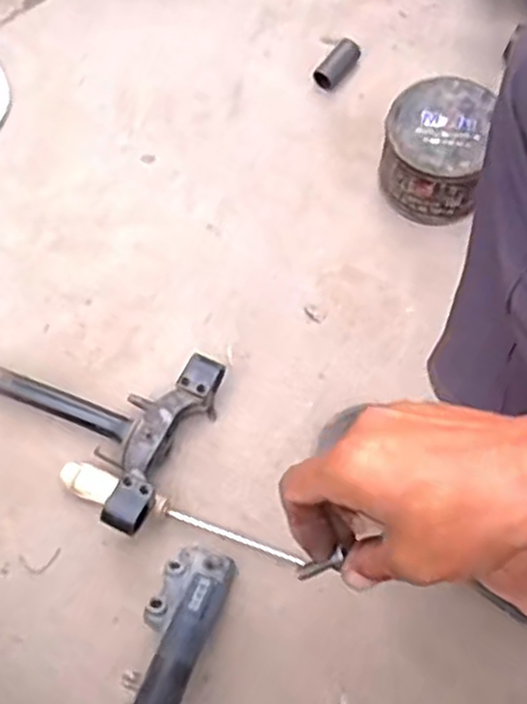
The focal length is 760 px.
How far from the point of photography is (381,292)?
806 millimetres

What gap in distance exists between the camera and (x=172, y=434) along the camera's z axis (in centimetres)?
74.8

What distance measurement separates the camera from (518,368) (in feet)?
1.53

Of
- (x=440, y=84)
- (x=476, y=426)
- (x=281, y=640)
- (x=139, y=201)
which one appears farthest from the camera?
(x=139, y=201)

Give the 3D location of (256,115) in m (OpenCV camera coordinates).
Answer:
(-0.008, -0.280, 0.880)

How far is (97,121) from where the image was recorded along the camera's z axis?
0.89 meters

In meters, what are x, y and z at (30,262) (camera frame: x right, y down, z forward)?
(-0.254, -0.098, 0.830)

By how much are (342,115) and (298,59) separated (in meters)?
0.10

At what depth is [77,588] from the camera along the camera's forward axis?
722 mm

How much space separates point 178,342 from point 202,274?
0.08 m

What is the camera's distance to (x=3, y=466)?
0.76 metres

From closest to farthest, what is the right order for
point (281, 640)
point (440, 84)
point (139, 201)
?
point (281, 640) < point (440, 84) < point (139, 201)

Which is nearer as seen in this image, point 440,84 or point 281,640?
point 281,640

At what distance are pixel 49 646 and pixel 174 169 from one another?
19.98 inches

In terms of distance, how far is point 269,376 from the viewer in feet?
2.56

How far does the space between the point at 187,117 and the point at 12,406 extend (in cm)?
38.4

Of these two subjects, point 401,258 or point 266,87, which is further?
point 266,87

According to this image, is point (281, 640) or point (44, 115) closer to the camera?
point (281, 640)

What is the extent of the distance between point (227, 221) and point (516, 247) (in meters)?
0.48

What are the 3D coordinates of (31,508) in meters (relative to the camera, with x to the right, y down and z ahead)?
(-0.223, 0.149, 0.745)

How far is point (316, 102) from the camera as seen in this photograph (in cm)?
88.3

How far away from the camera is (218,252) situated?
0.83 m

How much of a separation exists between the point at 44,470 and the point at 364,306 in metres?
0.36
